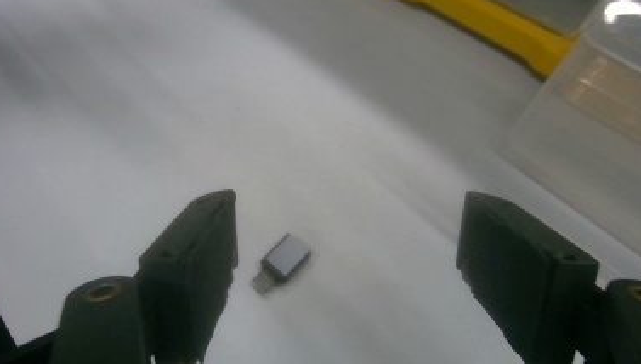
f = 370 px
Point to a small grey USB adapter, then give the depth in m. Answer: 284,259, 0.164 metres
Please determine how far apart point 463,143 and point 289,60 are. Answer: roughly 0.116 metres
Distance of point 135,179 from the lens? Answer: Its depth is about 0.187 metres.
